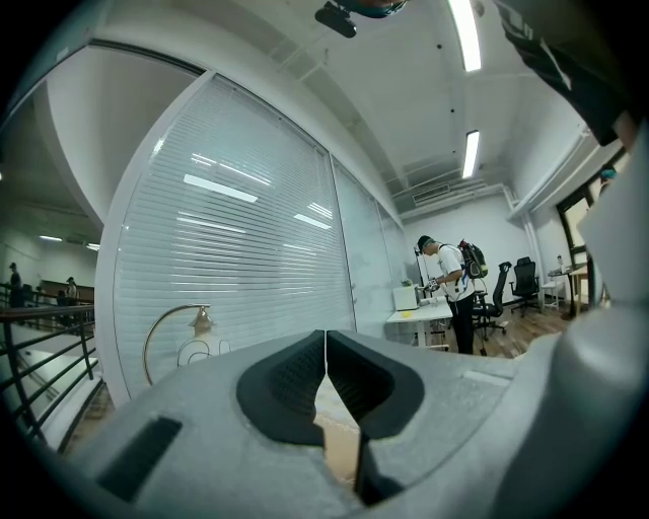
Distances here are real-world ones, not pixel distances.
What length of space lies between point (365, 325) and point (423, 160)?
3.349 meters

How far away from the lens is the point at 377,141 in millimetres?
2104

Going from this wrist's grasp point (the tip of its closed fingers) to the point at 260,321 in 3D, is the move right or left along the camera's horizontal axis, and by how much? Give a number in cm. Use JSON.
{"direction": "left", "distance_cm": 23.9}

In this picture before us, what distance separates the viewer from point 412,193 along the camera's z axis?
335.1 centimetres

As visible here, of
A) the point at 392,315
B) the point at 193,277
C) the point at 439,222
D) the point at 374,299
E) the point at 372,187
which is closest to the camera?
the point at 193,277

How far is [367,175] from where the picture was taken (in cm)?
215.6

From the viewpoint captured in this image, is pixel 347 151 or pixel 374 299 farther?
pixel 347 151

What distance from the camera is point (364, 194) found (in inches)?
71.67

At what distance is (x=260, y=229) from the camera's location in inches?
22.76

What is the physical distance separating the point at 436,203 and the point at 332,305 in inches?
149.43

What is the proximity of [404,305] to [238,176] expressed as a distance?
193.5 cm

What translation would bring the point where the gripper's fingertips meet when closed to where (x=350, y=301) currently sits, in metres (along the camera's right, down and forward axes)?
(0.155, 0.238, 0.878)

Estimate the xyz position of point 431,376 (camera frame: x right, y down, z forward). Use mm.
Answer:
(46, 52, 49)

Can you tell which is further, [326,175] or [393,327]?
[393,327]

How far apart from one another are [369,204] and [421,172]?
2.243m

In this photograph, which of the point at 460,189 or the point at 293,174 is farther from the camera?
the point at 460,189

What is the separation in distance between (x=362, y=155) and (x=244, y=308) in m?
2.771

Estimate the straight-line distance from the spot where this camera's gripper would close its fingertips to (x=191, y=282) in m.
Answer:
0.456

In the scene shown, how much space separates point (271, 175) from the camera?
0.681 m

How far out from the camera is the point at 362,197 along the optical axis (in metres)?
1.708

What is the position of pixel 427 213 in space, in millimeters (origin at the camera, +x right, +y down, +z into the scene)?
(2767, -1214, 3642)

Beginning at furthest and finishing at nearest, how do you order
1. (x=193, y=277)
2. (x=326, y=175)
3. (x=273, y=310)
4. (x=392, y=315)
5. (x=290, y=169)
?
(x=392, y=315) → (x=326, y=175) → (x=290, y=169) → (x=273, y=310) → (x=193, y=277)

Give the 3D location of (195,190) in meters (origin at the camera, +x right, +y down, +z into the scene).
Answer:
(-0.431, -0.224, 0.390)

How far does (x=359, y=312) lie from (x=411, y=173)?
132.13 inches

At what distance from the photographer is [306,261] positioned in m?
0.754

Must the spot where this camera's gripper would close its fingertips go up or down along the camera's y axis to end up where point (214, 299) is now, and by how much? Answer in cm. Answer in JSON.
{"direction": "down", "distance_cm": 7.2}

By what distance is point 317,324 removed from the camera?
2.333 feet
